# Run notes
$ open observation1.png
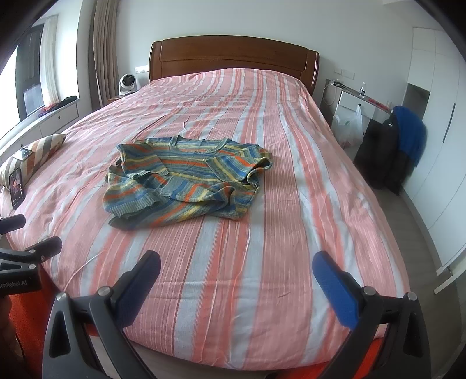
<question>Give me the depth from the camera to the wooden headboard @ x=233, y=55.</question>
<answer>roughly 53.8 inches</answer>
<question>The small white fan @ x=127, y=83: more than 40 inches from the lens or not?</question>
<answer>yes</answer>
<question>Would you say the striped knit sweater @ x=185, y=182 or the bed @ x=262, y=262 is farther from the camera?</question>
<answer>the striped knit sweater</answer>
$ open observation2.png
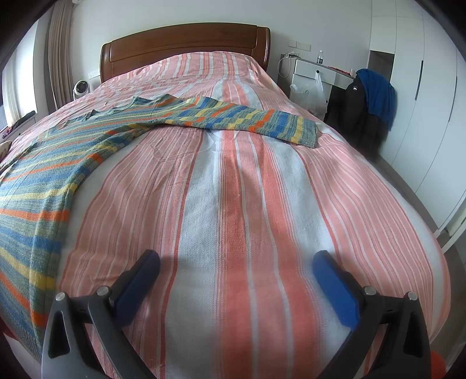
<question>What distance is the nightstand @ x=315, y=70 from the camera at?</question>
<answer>roughly 44.4 inches</answer>
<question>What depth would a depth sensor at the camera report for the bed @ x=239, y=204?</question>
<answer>roughly 5.0 inches</answer>
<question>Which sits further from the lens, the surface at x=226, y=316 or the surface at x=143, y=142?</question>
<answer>the surface at x=143, y=142</answer>
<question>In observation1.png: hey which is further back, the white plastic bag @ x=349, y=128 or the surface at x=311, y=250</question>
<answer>the white plastic bag @ x=349, y=128</answer>
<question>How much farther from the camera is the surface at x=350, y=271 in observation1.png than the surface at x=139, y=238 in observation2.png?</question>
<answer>6.3 inches</answer>
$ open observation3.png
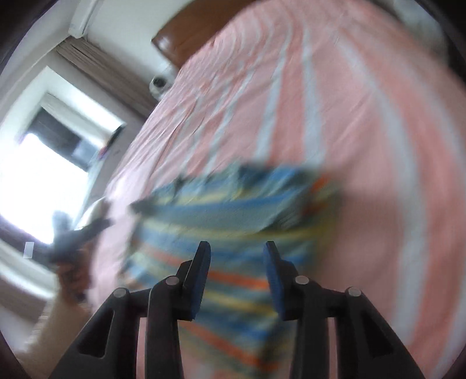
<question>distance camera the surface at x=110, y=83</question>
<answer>roughly 57.1 inches</answer>
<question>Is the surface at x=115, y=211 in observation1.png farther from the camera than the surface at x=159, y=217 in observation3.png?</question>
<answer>no</answer>
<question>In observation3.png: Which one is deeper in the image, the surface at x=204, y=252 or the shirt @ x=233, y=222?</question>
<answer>the shirt @ x=233, y=222</answer>
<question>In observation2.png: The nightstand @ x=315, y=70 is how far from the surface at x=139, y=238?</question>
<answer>roughly 67.0 inches</answer>
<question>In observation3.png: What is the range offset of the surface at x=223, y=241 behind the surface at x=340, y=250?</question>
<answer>roughly 3.1 inches</answer>
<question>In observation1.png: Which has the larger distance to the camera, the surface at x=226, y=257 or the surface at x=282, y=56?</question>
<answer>the surface at x=282, y=56</answer>
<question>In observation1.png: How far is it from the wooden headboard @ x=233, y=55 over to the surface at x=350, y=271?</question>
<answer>roughly 76.7 inches</answer>
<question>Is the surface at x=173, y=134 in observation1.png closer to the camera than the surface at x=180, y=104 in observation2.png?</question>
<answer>no</answer>
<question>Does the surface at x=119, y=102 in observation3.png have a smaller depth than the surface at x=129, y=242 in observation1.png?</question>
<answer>no</answer>
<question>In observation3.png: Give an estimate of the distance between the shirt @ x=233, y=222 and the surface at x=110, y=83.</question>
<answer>roughly 97.2 inches</answer>
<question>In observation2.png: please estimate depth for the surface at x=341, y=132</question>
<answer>roughly 56.1 inches</answer>
